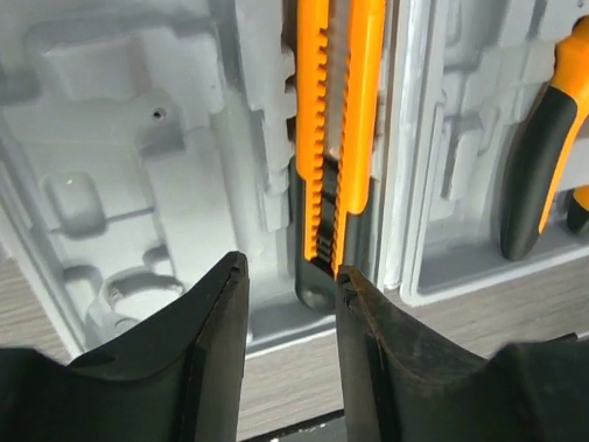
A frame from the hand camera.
The utility knife located at x=335, y=69 sits 14.7 centimeters from the camera.
The distance between the camera and the spot at pixel x=271, y=395 comes out to 27.8 centimeters.
From the viewpoint of this photo, the spot at pixel x=215, y=184 is 16.0 centimeters away.
